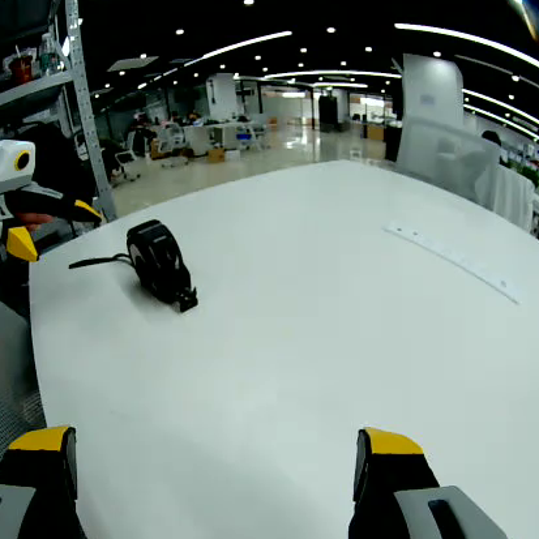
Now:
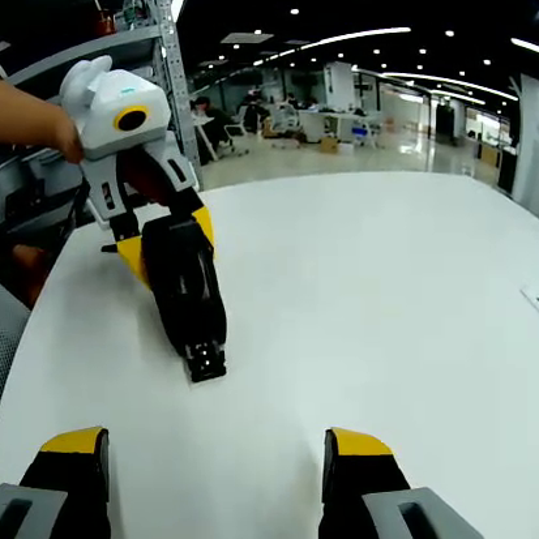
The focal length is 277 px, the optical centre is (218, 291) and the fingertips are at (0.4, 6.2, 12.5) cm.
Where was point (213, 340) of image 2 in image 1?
[185, 287]
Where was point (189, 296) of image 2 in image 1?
[165, 268]
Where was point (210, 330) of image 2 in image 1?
[182, 284]
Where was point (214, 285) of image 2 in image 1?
[180, 260]
